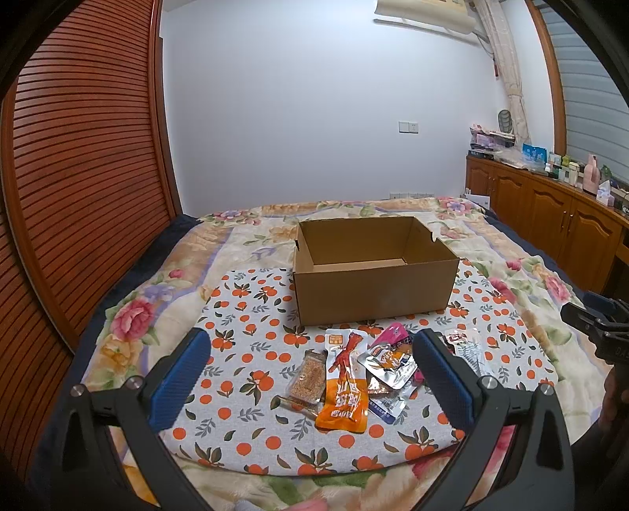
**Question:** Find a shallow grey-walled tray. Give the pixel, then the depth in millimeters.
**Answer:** I can't see the shallow grey-walled tray here.

**Question:** Where in the image do you see the orange packet, and how far from the camera (in millimeters)?
**Answer:** [346, 383], 305 mm

**Question:** At which pixel can you see any silver foil packs, and how far away, in millimeters?
**Answer:** [387, 363], 319 mm

